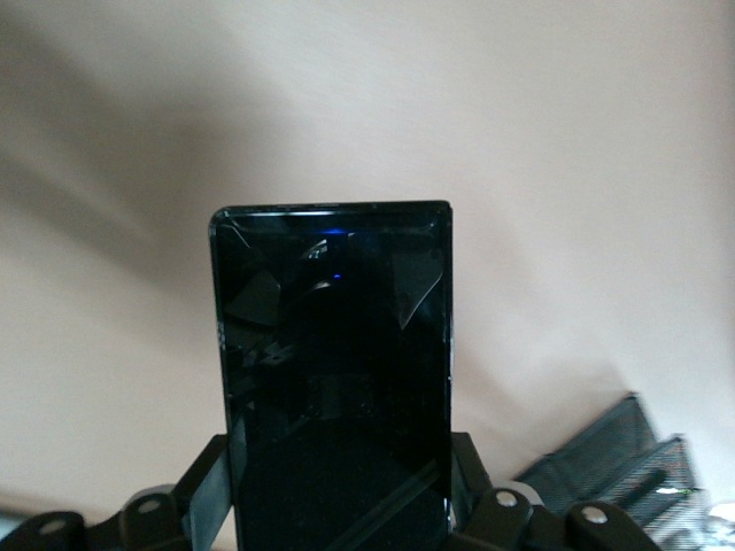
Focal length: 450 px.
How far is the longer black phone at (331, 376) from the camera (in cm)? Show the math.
True span ≈ 6.8 cm
Edge pixels: (223, 377), (449, 375)
Span in the image = √((449 - 223)² + (377 - 375)²) = 226 px
Distance from the camera = focal length · true span / span in the image = 450 · 6.8 / 226 = 13.5 cm
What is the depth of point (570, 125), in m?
0.299
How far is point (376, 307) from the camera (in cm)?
13.1
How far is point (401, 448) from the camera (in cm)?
13.9
